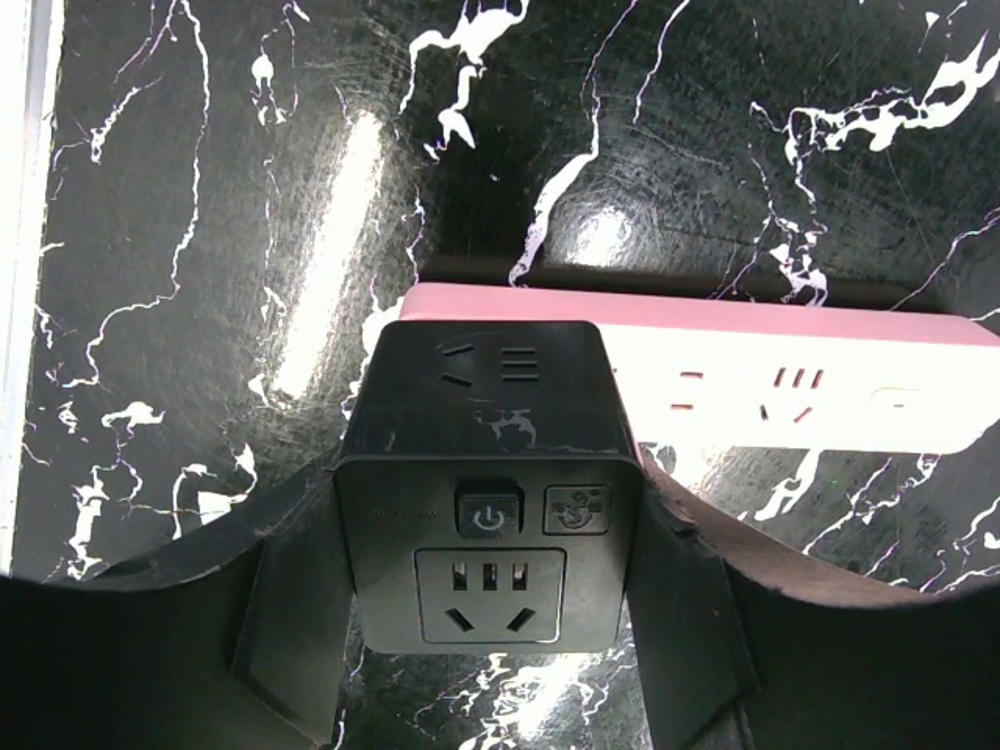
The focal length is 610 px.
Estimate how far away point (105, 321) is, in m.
0.206
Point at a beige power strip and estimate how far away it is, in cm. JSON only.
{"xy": [710, 371], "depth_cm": 18.5}
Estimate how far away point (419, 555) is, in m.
0.122
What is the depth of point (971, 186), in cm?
19.6
